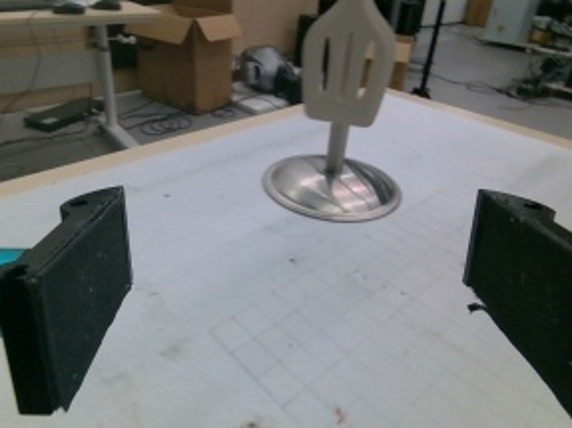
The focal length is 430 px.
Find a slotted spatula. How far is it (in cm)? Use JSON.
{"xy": [347, 46], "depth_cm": 39.7}
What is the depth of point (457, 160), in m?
0.554
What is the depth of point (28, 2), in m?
1.498
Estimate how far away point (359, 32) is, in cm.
38.9
